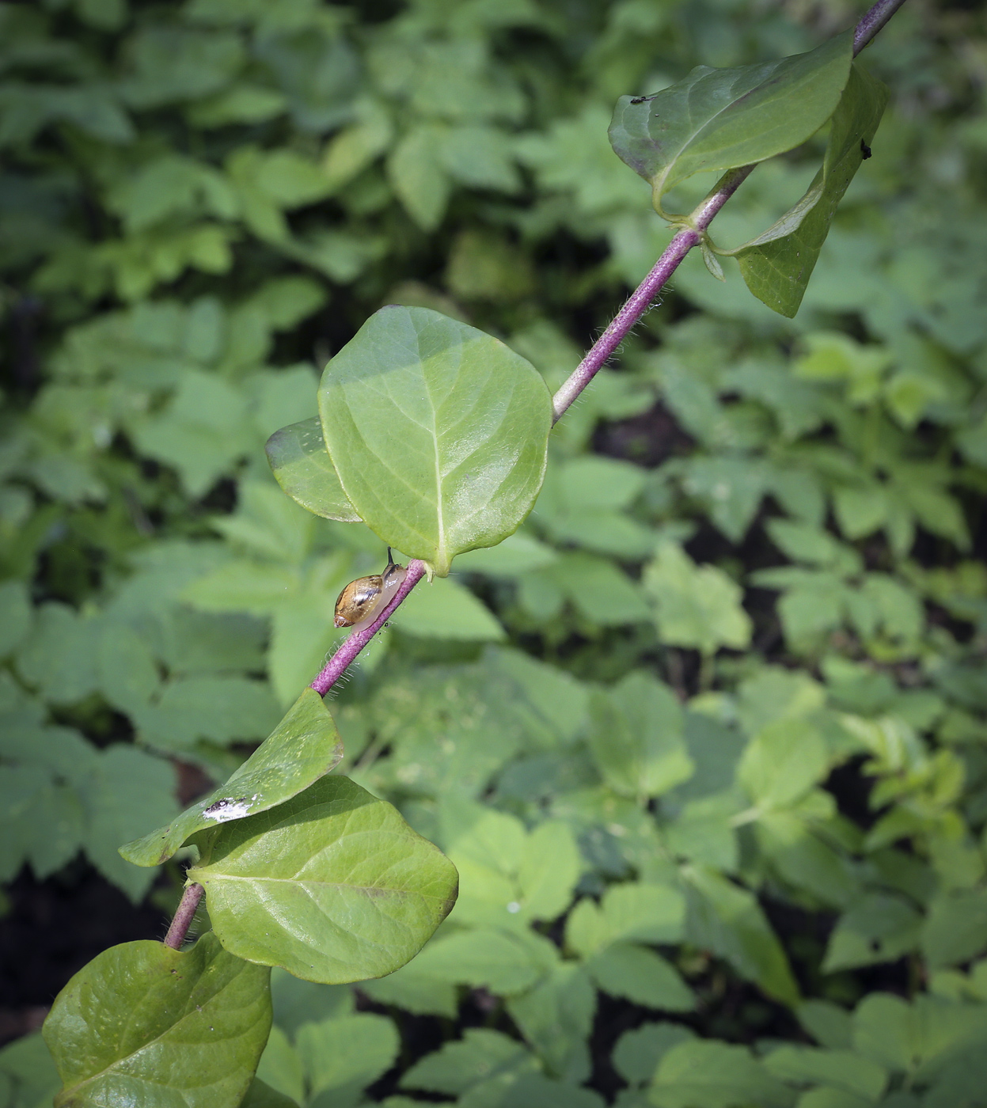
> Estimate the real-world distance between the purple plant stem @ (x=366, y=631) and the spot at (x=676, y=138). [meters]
0.093
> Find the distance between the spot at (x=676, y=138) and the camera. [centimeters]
17.9
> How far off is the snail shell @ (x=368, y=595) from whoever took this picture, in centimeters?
18.0
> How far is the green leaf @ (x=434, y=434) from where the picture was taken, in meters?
0.182
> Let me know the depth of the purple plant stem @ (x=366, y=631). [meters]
0.175
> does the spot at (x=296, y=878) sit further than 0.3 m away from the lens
no
